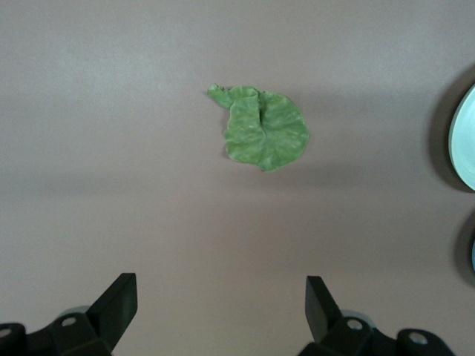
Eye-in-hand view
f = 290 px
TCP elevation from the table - 258 millimetres
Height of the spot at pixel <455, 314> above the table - 0 millimetres
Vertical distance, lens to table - 396 millimetres
